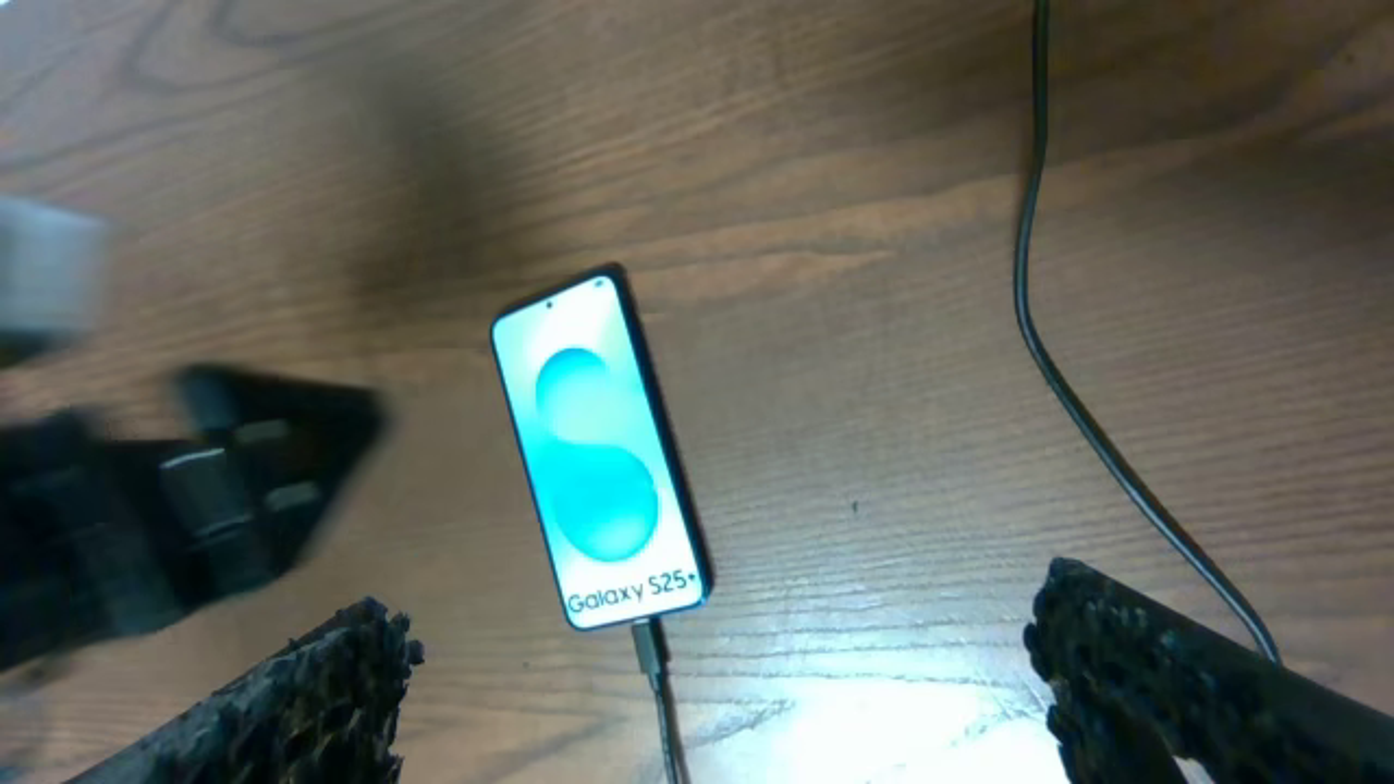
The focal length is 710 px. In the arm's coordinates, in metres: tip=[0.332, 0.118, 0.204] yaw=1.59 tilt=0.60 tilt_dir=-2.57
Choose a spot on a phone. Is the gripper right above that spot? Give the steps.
Phone: at (613, 499)
Where the gripper would land: (867, 508)
Error right in the picture ≈ -0.113 m
Error up in the picture ≈ 0.000 m
Picture right, in the arm's axes = (cos(yaw), sin(yaw)) = (cos(1.59), sin(1.59)) = (-0.019, 1.000)
Picture up, in the arm's axes = (-sin(yaw), cos(yaw)) = (-1.000, -0.019)
Move = error right · picture right + error up · picture up = -0.113 · (-0.019, 1.000) + 0.000 · (-1.000, -0.019) = (0.002, -0.113) m
Target = tip + move = (0.332, 0.118) + (0.002, -0.113) = (0.334, 0.005) m
Distance to move = √(0.002² + (-0.113)²) = 0.113 m
Lined up (within 0.02 m)? 0.113 ≥ 0.02, so no
